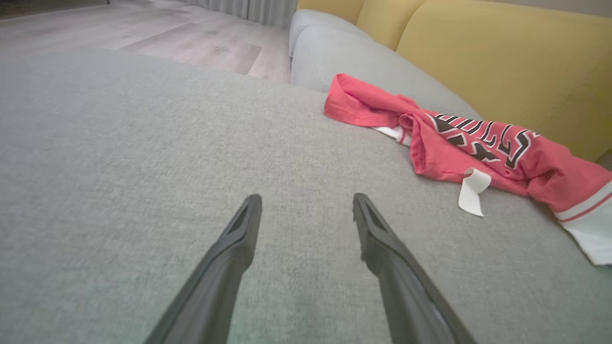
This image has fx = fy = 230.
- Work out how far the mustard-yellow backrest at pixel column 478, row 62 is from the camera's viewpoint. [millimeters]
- 807 millimeters, roughly.
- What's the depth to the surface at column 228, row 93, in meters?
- About 0.283 meters.
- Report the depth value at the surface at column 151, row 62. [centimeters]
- About 31.8 centimeters.
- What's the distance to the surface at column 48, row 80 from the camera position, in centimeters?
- 22.6 centimeters from the camera.
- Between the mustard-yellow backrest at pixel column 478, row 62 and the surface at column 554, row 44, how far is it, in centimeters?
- About 24.6 centimeters, straight-line.
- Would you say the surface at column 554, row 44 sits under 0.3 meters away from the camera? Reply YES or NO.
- NO
